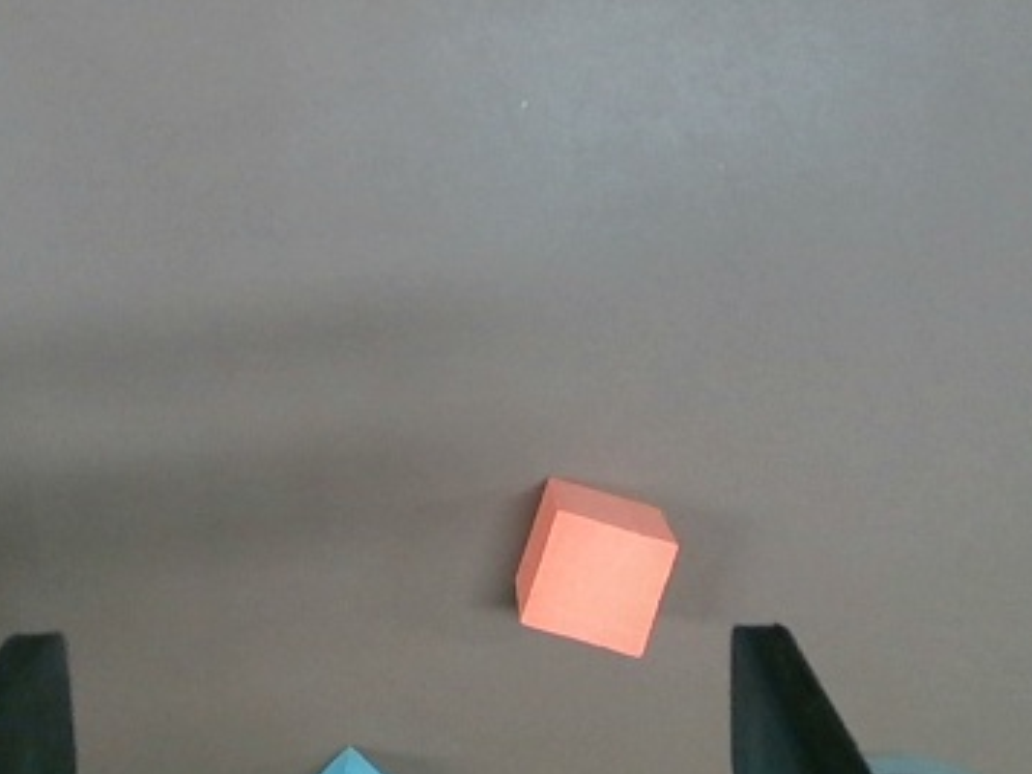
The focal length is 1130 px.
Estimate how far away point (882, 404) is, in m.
0.591
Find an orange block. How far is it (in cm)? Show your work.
Position in the image: (604, 549)
Endpoints: (574, 640), (617, 495)
Size in pixels = sqrt((617 - 574)**2 + (640 - 495)**2) = 151 px
True size ~ 7.4 cm
Distance = focal length * true size / size in pixels = 1130 * 7.4 / 151 = 55.4 cm
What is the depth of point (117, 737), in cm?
60.2
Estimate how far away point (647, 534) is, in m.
0.542
